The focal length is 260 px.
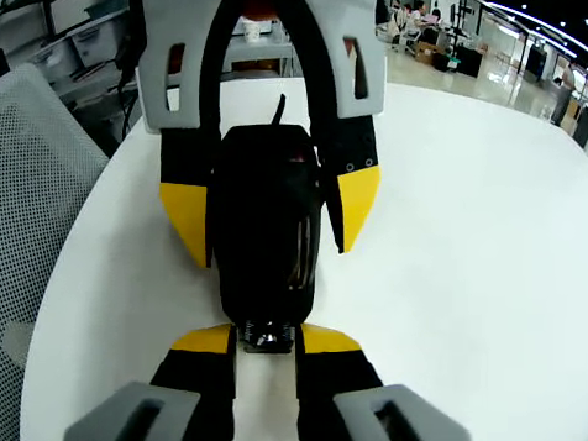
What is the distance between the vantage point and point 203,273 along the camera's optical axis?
0.516ft

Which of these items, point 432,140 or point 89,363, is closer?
point 89,363

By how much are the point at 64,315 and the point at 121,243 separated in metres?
0.074

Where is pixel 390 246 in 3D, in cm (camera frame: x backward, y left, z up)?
(-17.8, -7.0, -1.9)

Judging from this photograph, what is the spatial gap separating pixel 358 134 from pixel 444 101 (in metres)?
0.406

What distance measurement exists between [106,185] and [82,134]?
0.267 ft

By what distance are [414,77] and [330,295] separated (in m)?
3.645

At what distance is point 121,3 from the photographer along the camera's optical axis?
659 mm

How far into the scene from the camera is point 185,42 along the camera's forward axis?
7.5cm

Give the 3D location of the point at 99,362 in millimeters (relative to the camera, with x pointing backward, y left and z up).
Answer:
(-108, 114, -90)

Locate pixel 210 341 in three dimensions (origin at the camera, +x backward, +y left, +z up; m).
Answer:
(-0.088, 0.030, -0.046)

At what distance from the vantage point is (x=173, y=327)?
13.2 centimetres

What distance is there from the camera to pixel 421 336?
134 millimetres

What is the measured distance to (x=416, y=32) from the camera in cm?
333.7

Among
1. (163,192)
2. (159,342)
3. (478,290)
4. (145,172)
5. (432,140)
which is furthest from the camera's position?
(432,140)

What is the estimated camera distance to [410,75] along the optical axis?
2.837 m

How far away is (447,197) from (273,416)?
22.4cm

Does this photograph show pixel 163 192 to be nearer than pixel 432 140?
Yes

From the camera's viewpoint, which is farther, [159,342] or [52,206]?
[52,206]

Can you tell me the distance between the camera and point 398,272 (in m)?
0.164

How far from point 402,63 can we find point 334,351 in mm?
4258

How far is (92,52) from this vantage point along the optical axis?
742mm

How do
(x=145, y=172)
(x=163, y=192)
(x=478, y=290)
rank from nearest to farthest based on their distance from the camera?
(x=163, y=192)
(x=478, y=290)
(x=145, y=172)
